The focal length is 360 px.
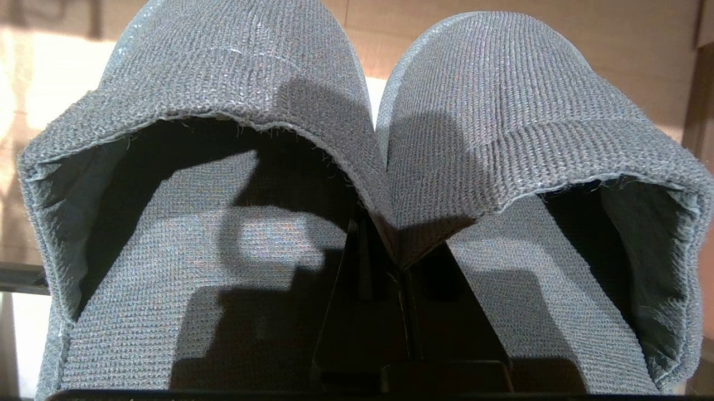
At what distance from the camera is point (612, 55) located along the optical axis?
1.780ft

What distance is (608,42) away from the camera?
54.1 centimetres

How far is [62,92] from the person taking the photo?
513 millimetres

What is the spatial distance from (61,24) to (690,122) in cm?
94.9

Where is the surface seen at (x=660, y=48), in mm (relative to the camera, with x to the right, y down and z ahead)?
(456, -232, 545)

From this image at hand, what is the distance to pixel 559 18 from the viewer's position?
21.07 inches

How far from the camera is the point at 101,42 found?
51.2 cm

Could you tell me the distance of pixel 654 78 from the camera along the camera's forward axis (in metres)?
0.548

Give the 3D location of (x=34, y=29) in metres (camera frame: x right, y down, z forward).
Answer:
(-0.464, -0.243, 0.506)

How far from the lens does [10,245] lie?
1.713 feet

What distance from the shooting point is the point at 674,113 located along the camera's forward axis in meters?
0.553

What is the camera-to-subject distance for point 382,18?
52.8 cm

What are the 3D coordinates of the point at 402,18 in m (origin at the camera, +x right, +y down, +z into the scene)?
(0.061, -0.269, 0.529)
